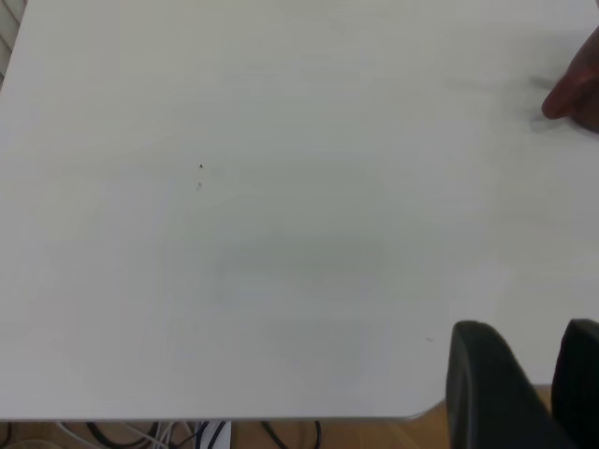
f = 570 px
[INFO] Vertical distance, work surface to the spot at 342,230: 0.0 centimeters.
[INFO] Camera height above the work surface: 46.8 centimeters.
